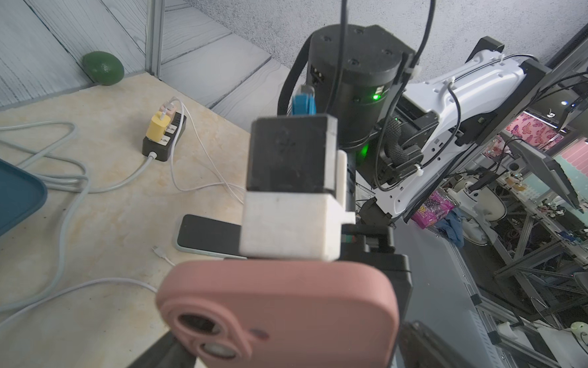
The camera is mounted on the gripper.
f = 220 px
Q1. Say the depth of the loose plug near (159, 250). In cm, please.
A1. Approximately 34.6 centimeters

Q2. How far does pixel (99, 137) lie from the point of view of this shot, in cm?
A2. Approximately 43.9 centimeters

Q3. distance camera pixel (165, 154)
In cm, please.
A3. Approximately 46.7 centimeters

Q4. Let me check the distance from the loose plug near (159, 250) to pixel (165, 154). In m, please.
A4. Approximately 0.203 meters

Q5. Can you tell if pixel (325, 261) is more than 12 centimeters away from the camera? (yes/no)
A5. No

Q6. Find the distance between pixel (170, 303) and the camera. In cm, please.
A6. Approximately 6.0 centimeters

